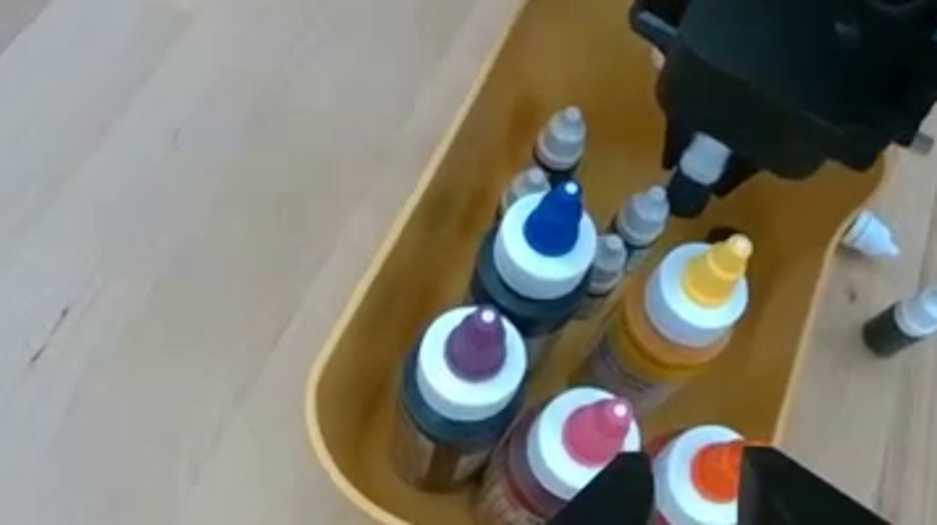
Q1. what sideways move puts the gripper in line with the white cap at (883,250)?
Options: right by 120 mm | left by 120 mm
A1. right by 120 mm

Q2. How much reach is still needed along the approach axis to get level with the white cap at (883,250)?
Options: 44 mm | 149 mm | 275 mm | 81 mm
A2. 275 mm

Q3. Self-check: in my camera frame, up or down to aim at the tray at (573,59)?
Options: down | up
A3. up

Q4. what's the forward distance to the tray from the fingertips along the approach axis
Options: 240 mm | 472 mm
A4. 240 mm

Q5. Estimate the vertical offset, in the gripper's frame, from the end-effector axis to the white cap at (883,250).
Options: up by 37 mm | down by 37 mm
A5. down by 37 mm

